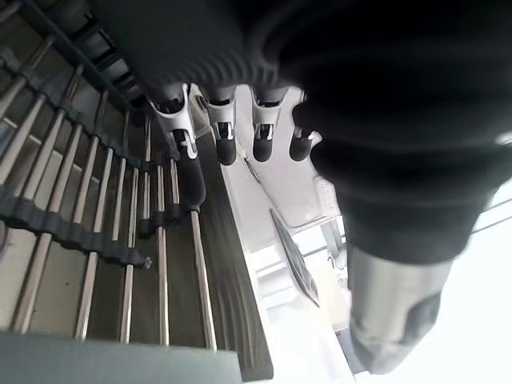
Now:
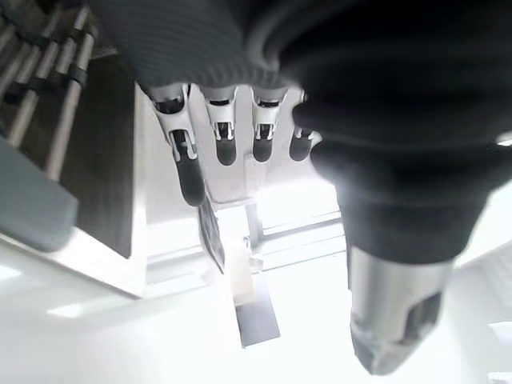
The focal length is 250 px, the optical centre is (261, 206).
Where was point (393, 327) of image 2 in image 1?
moved
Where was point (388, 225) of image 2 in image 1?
on the gripper
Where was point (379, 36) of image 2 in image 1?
on the gripper
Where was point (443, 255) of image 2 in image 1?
on the gripper
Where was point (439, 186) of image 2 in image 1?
on the gripper
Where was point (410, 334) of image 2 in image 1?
on the gripper
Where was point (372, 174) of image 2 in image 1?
on the gripper
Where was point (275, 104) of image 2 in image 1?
on the gripper
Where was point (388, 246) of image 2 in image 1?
on the gripper
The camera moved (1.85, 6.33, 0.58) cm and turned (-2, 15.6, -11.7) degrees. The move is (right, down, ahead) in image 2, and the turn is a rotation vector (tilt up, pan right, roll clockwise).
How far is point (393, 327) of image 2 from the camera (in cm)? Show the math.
Same point in image 1: it moved, so can't triangulate
Depth by eye ≈ 6.6 cm
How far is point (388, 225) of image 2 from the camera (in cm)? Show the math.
Same point in image 1: it moves with the camera, so can't triangulate
Depth by eye ≈ 6.8 cm
